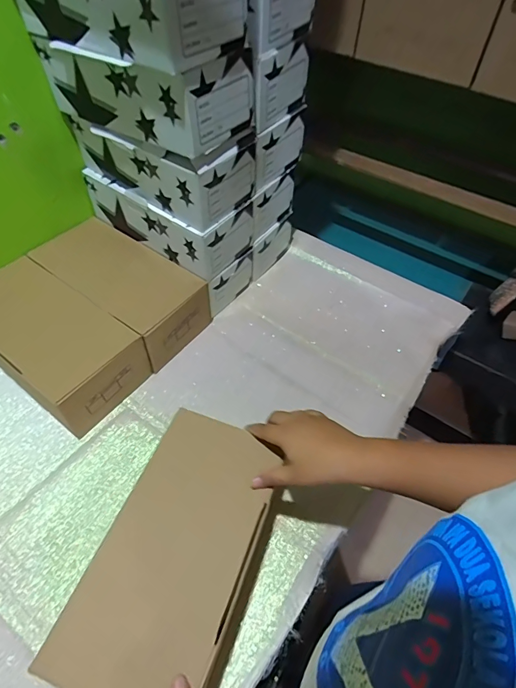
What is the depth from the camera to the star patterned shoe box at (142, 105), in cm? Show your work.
Opposite edges: (53, 94), (253, 103)
Real size parallel to the image plane ≈ 26.0 cm
Size in pixels = √((253 − 53)² + (103 − 94)²) = 200 px
Focal length ≈ 400 px
Depth = focal length × real size ÷ size in pixels = 400 × 26.0 ÷ 200 = 52.0 cm
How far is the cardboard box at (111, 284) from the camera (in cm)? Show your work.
Opposite edges: (72, 228), (193, 340)
Real size parallel to the image plane ≈ 27.4 cm
Size in pixels = √((193 − 72)² + (340 − 228)²) = 165 px
Depth = focal length × real size ÷ size in pixels = 400 × 27.4 ÷ 165 = 66.4 cm
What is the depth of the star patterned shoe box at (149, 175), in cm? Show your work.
Opposite edges: (84, 163), (255, 177)
Real size parallel to the image plane ≈ 25.7 cm
Size in pixels = √((255 − 84)² + (177 − 163)²) = 172 px
Depth = focal length × real size ÷ size in pixels = 400 × 25.7 ÷ 172 = 59.8 cm
